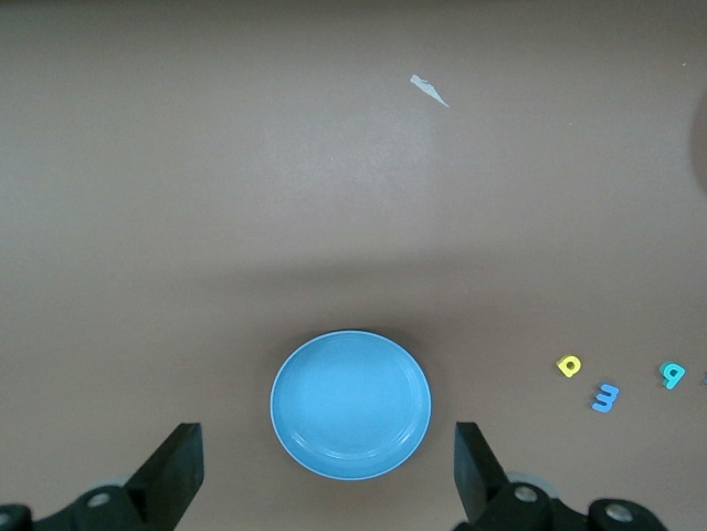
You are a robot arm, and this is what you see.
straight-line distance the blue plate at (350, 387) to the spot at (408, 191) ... 254 mm
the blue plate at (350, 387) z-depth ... 543 mm
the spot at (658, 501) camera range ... 574 mm
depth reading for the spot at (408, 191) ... 512 mm
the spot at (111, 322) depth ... 534 mm
